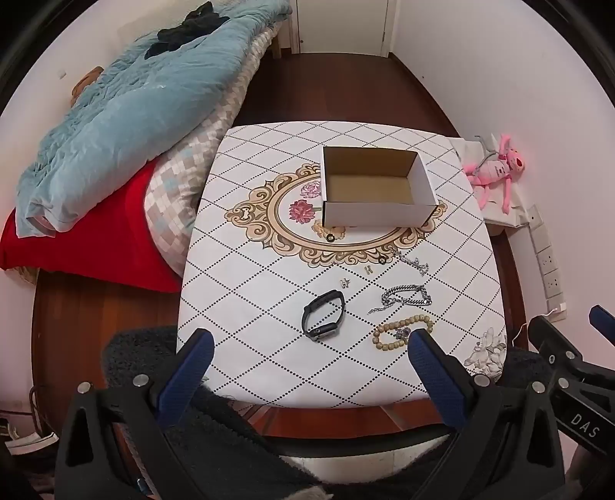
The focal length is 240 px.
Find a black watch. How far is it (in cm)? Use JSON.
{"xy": [325, 330], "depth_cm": 29.0}
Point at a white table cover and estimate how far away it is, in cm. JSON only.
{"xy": [261, 257], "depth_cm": 36.2}
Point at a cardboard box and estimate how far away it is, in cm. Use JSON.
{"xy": [368, 186], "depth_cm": 40.4}
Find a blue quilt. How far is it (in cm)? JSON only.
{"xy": [142, 105], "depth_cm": 32.6}
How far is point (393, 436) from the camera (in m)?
0.293
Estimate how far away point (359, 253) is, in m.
0.360
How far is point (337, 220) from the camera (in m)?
0.358
